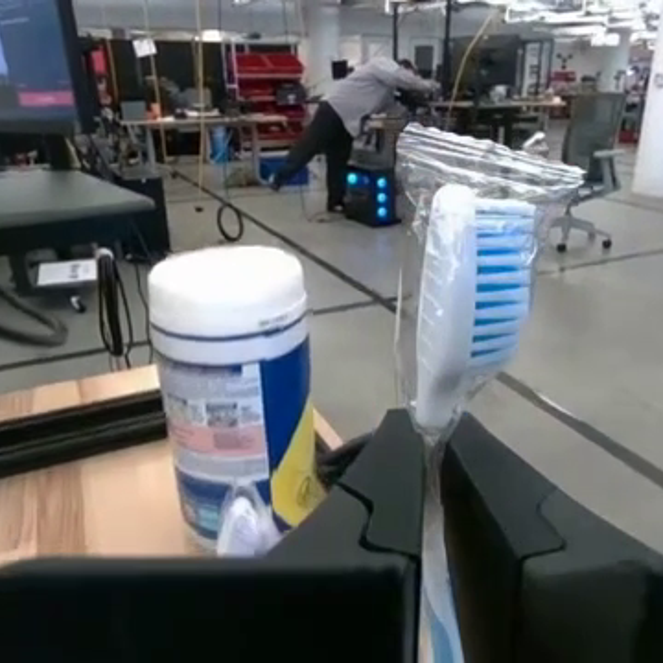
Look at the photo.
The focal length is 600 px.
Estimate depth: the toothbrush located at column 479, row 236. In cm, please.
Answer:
About 8.6 centimeters from the camera.
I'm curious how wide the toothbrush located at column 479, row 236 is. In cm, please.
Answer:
Looks like 1.7 centimeters.
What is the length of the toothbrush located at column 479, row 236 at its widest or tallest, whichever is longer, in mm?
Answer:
31 millimeters.
